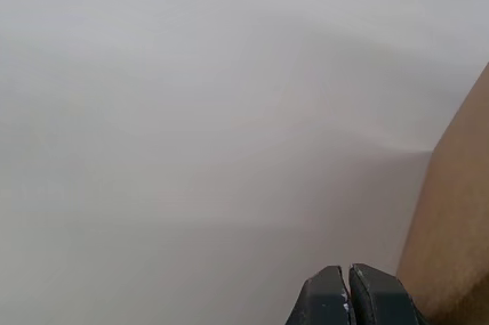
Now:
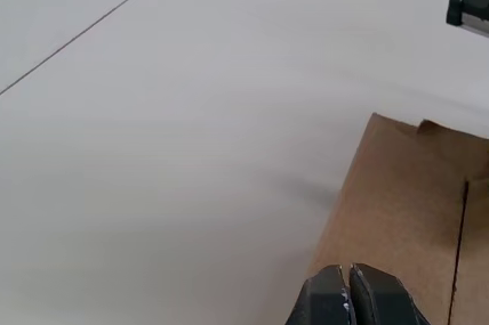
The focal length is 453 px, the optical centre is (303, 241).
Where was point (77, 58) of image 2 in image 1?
out of view
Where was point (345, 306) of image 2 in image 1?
on the gripper
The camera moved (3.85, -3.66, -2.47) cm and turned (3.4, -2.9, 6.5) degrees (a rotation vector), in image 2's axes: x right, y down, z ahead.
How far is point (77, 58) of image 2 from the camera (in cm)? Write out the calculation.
Match in image 1: out of view, so can't triangulate
Depth by eye ≈ 25.0 cm
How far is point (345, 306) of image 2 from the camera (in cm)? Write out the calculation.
Match in image 1: it moves with the camera, so can't triangulate
Depth by eye ≈ 7.5 cm
